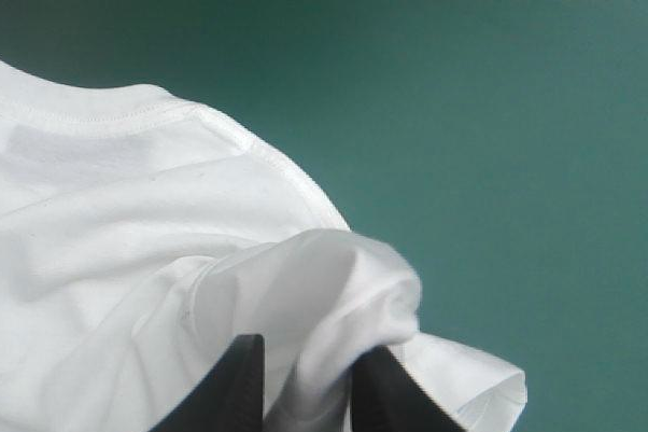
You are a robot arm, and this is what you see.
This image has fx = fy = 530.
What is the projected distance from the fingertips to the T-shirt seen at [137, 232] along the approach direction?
0.122 m.
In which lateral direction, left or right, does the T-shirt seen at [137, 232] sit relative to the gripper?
Left.
